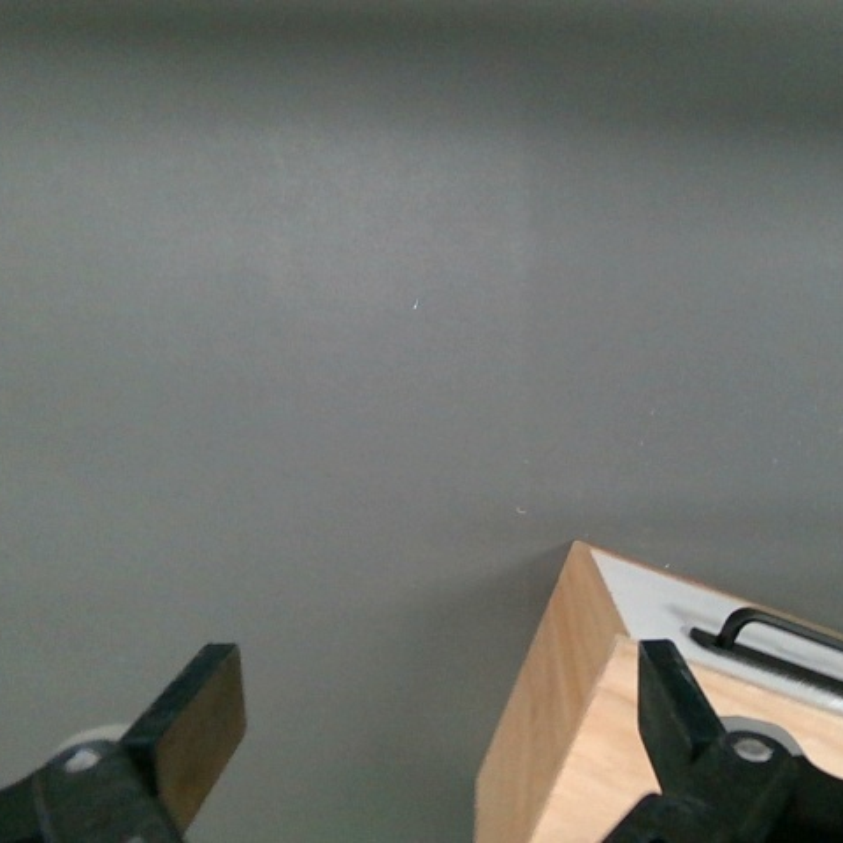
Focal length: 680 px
Distance from the jaw tips to the black handle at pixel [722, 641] along the approach axis? Report lengths in cm. Tell me briefly.
Answer:
Approx. 29.1 cm.
Sideways, where's the black handle compared to the fingertips? Report lengths in cm. Tell me briefly.
Answer:
Probably 17.2 cm right.
